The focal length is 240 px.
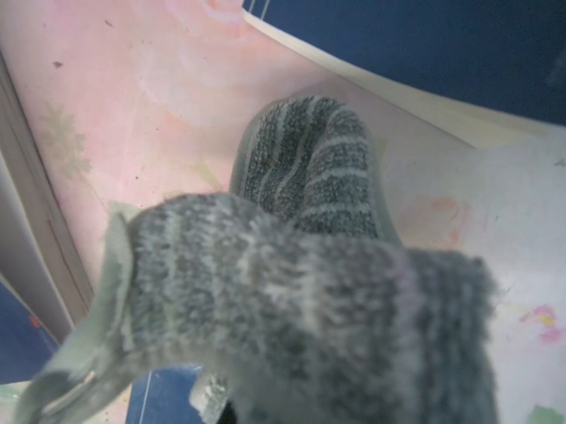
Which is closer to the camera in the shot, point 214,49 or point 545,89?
point 545,89

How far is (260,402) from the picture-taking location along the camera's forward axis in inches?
1.97

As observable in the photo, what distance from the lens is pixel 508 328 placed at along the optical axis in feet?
0.485

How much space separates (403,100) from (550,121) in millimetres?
54

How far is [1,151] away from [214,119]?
11.6cm

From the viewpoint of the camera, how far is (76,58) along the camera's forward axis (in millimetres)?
117

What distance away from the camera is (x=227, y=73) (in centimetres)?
11.9

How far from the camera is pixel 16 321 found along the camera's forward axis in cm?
13.9

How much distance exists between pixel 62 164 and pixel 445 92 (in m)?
0.189

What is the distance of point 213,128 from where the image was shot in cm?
12.4

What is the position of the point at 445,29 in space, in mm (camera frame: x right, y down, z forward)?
(66, -69, 98)

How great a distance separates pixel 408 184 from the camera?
0.130 meters

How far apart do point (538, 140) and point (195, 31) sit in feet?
0.594

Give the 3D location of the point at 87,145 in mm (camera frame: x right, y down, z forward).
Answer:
(-104, -33, 125)

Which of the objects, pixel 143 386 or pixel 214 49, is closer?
pixel 214 49

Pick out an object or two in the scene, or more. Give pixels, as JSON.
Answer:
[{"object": "grey striped cloth", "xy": [307, 275]}]

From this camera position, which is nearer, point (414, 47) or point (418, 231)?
point (414, 47)

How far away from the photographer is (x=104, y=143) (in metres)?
0.125
